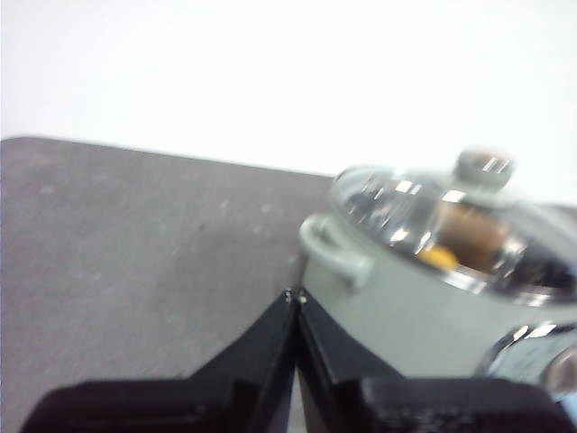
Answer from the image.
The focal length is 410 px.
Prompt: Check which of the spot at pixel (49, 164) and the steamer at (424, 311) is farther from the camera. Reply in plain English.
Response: the spot at pixel (49, 164)

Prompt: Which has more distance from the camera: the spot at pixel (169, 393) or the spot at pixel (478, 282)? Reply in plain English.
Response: That's the spot at pixel (478, 282).

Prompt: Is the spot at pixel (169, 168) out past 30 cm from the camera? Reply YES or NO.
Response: YES

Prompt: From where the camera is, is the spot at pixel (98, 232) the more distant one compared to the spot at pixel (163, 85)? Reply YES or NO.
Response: NO

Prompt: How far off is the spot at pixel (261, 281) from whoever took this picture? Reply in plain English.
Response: I'd say 46.4 cm.

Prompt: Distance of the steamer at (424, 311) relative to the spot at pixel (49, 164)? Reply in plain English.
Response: My estimate is 62.1 cm.

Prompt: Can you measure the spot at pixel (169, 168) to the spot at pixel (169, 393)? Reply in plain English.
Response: ~72.3 cm

